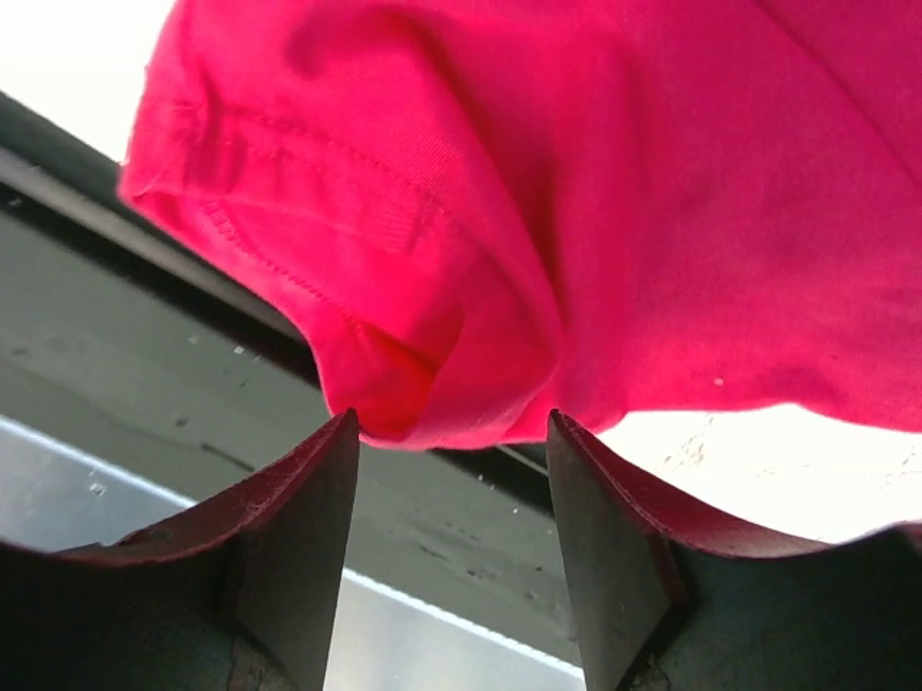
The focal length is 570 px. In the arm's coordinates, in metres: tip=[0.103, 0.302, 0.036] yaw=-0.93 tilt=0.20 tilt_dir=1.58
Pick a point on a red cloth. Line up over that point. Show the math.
Red cloth: at (520, 209)
Spot straight below the gripper: (451, 425)
Error right in the picture ≈ 0.013 m
Error up in the picture ≈ 0.053 m
Picture right, in the arm's axes = (cos(yaw), sin(yaw)) = (cos(-0.93), sin(-0.93)) = (0.598, -0.802)
Picture up, in the arm's axes = (-sin(yaw), cos(yaw)) = (0.802, 0.598)
Move = error right * picture right + error up * picture up = 0.013 * (0.598, -0.802) + 0.053 * (0.802, 0.598) = (0.050, 0.021) m
Target = tip + move = (0.103, 0.302) + (0.050, 0.021) = (0.153, 0.323) m
Length of the move = sqrt(0.050^2 + 0.021^2) = 0.054 m
Already lined up (within 0.02 m)? 0.054 >= 0.02, so no
